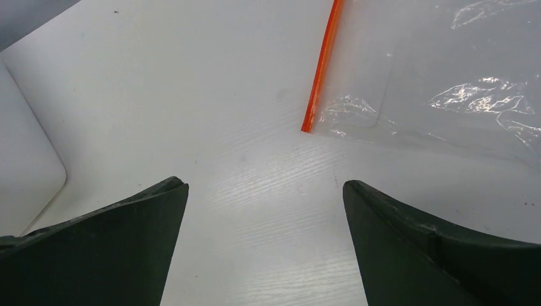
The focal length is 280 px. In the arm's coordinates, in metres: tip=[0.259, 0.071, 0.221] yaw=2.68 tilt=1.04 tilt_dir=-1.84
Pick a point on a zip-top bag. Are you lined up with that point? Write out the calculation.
Zip-top bag: at (446, 83)
Spot straight below the gripper: (319, 187)
Gap right in the image ~ 0.152 m
Gap up in the image ~ 0.123 m
Image right, in the arm's axes = (cos(yaw), sin(yaw)) = (cos(2.68), sin(2.68)) = (-0.895, 0.445)
Image up, in the arm's axes = (-sin(yaw), cos(yaw)) = (-0.445, -0.895)
Move = gap right * image right + gap up * image up = 0.152 * (-0.895, 0.445) + 0.123 * (-0.445, -0.895) = (-0.191, -0.042) m
Goal = tip + move = (0.259, 0.071) + (-0.191, -0.042) = (0.068, 0.029) m
Distance to move = sqrt((-0.191)**2 + (-0.042)**2) = 0.196 m
Lined up (within 0.02 m)? 0.196 >= 0.02, so no
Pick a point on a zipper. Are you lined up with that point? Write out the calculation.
Zipper: at (322, 67)
Spot straight below the gripper: (319, 187)
Gap right in the image ~ 0.008 m
Gap up in the image ~ 0.161 m
Image right, in the arm's axes = (cos(yaw), sin(yaw)) = (cos(2.68), sin(2.68)) = (-0.895, 0.445)
Image up, in the arm's axes = (-sin(yaw), cos(yaw)) = (-0.445, -0.895)
Move = gap right * image right + gap up * image up = 0.008 * (-0.895, 0.445) + 0.161 * (-0.445, -0.895) = (-0.079, -0.141) m
Goal = tip + move = (0.259, 0.071) + (-0.079, -0.141) = (0.180, -0.070) m
Distance to move = sqrt((-0.079)**2 + (-0.141)**2) = 0.162 m
Lined up (within 0.02 m)? 0.162 >= 0.02, so no
